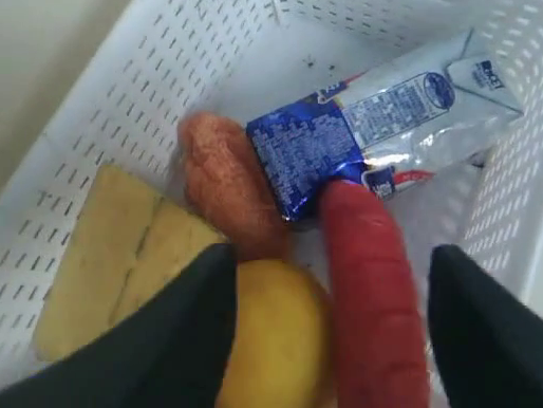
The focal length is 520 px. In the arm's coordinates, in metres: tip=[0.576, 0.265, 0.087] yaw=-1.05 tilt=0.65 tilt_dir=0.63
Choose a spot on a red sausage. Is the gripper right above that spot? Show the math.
Red sausage: at (388, 316)
Where the gripper would land: (343, 286)
Offset right in the image ≈ 0.013 m
Offset up in the image ≈ -0.008 m
Image right, in the arm's axes = (cos(yaw), sin(yaw)) = (cos(-1.05), sin(-1.05)) = (0.498, -0.867)
Image up, in the arm's axes = (-sin(yaw), cos(yaw)) = (0.867, 0.498)
Move = offset right * image right + offset up * image up = 0.013 * (0.498, -0.867) + (-0.008) * (0.867, 0.498) = (0.000, -0.015) m
Target = tip + move = (0.576, 0.265) + (0.000, -0.015) = (0.576, 0.250) m
Distance to move = sqrt(0.000^2 + (-0.015)^2) = 0.015 m
Lined up (within 0.02 m)? 0.015 < 0.02, so yes
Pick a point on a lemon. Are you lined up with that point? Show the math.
Lemon: at (277, 372)
Where the gripper would land: (343, 286)
Offset right in the image ≈ -0.022 m
Offset up in the image ≈ -0.026 m
Image right, in the arm's axes = (cos(yaw), sin(yaw)) = (cos(-1.05), sin(-1.05)) = (0.498, -0.867)
Image up, in the arm's axes = (-sin(yaw), cos(yaw)) = (0.867, 0.498)
Move = offset right * image right + offset up * image up = -0.022 * (0.498, -0.867) + (-0.026) * (0.867, 0.498) = (-0.033, 0.006) m
Target = tip + move = (0.576, 0.265) + (-0.033, 0.006) = (0.543, 0.271) m
Distance to move = sqrt((-0.033)^2 + 0.006^2) = 0.034 m
Lined up (within 0.02 m)? 0.034 >= 0.02, so no
